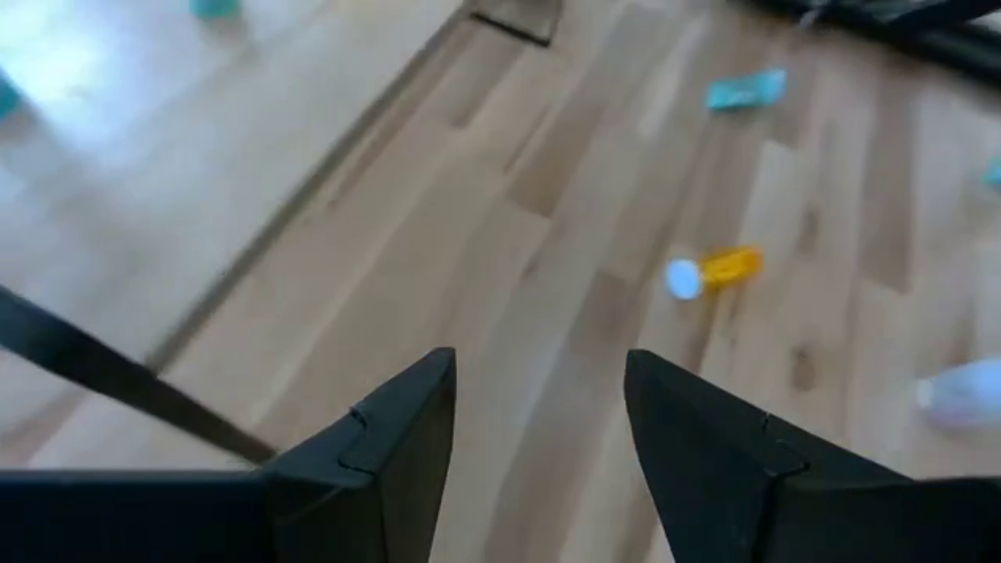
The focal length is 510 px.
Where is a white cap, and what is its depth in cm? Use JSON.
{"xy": [682, 276], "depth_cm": 34.0}
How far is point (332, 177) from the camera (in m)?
0.36
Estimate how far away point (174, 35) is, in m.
0.21
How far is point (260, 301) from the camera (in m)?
0.31
